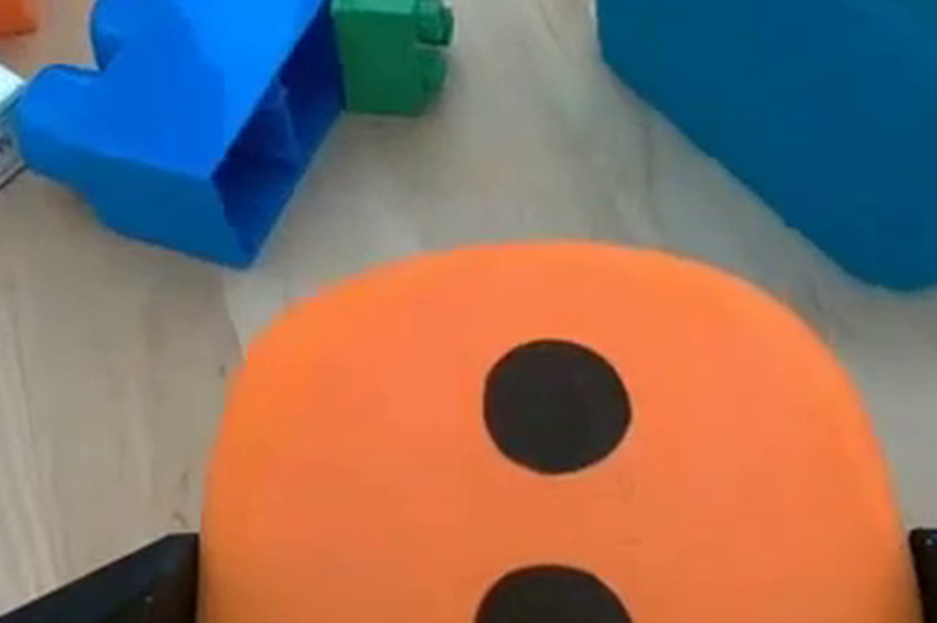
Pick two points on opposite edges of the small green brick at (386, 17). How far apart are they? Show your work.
Actual size ~ 2.8 cm
Endpoints: (336, 17), (452, 17)
Apparent size = 452 - 336 = 116 px
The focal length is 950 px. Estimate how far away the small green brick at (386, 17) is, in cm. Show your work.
Depth = focal length * actual size / apparent size = 950 * 2.8 / 116 = 22.9 cm
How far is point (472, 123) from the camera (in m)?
0.237
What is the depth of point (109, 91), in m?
0.203
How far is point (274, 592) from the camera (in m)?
0.094
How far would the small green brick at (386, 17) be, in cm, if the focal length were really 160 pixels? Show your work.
Depth = focal length * actual size / apparent size = 160 * 2.8 / 116 = 3.9 cm
